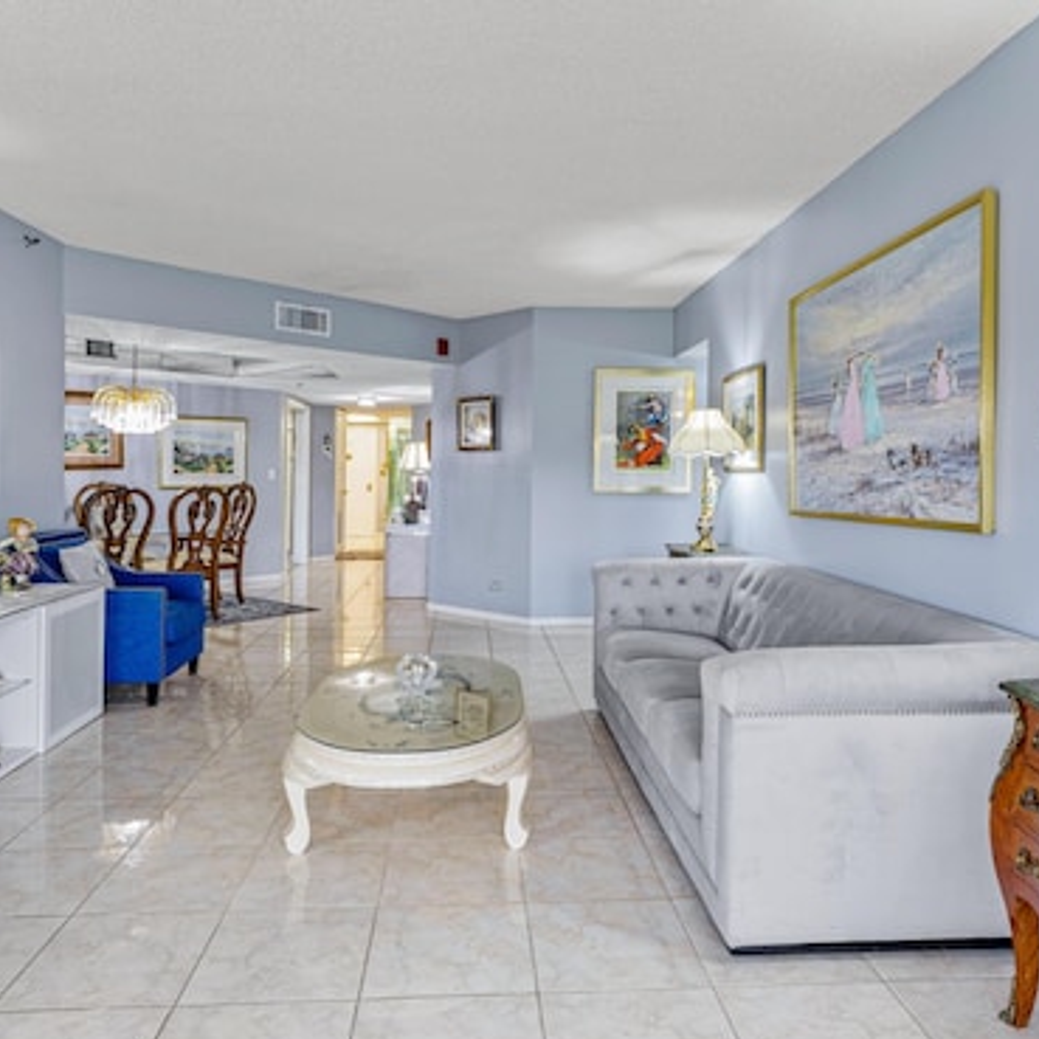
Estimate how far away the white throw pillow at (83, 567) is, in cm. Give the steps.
Endpoints: (60, 565), (108, 565)
Actual span ≈ 26.2 cm
Span in the image = 108 - 60 = 48 px
Focal length ≈ 930 px
Depth = focal length * actual span / span in the image = 930 * 26.2 / 48 = 507.6 cm
